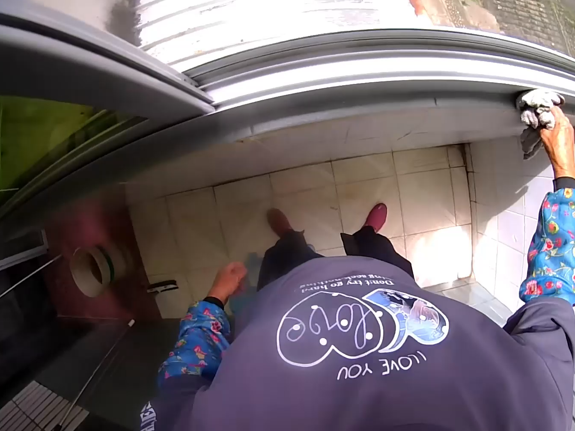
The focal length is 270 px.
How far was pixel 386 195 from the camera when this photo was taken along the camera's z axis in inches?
44.82

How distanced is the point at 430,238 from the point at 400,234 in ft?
0.518

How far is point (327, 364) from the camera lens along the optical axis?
0.581ft

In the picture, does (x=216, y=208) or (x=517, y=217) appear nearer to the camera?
(x=517, y=217)

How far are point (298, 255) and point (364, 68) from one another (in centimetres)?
86.6

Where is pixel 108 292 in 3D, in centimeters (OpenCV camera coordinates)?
(-94.6, 38.9, 111.9)

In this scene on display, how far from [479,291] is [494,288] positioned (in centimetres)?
7.8

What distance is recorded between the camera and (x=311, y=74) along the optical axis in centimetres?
32.9

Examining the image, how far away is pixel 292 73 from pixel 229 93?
9.5cm

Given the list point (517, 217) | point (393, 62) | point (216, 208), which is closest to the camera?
point (393, 62)

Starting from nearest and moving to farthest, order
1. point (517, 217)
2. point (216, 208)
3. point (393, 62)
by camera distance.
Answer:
point (393, 62) < point (517, 217) < point (216, 208)

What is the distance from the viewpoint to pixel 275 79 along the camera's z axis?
0.339 metres

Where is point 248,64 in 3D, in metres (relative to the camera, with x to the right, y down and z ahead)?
(-0.059, -0.223, 0.342)

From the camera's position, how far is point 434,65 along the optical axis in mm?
293

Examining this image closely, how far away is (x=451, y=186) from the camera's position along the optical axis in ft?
3.501

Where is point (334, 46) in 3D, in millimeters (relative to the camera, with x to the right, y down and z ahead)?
(64, -237, 312)

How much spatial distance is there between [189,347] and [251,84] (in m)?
0.403

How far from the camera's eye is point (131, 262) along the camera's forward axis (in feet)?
4.284

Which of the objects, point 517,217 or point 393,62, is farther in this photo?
point 517,217

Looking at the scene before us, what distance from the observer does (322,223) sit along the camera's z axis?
1.231 m

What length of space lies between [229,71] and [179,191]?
3.391 feet

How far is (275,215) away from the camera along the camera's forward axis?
1212 mm
